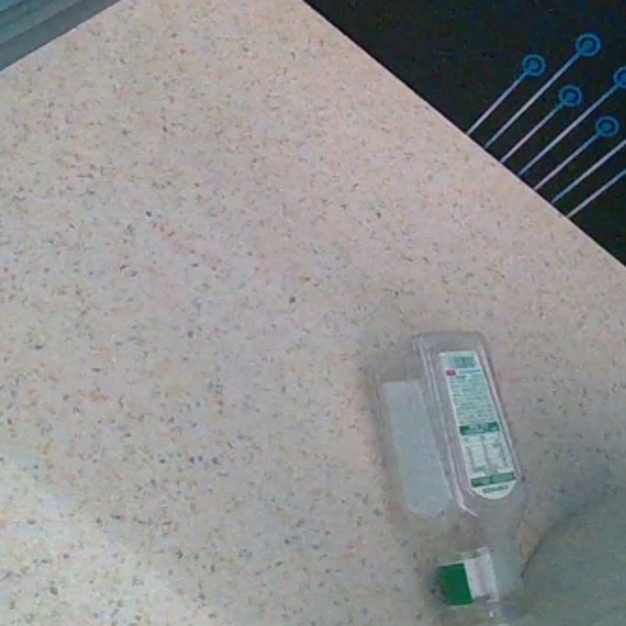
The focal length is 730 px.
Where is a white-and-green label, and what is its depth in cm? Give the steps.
Pixel: (492, 475)
Endpoints: (463, 352), (497, 498)
Span in the image = √((497 - 463)² + (498 - 352)²) = 150 px
Physical span ≈ 7.5 cm
Distance = focal length · physical span / span in the image = 730 · 7.5 / 150 = 36.5 cm
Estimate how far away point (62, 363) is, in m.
0.36
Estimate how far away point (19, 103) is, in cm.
42.1
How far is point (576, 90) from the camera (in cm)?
54.9
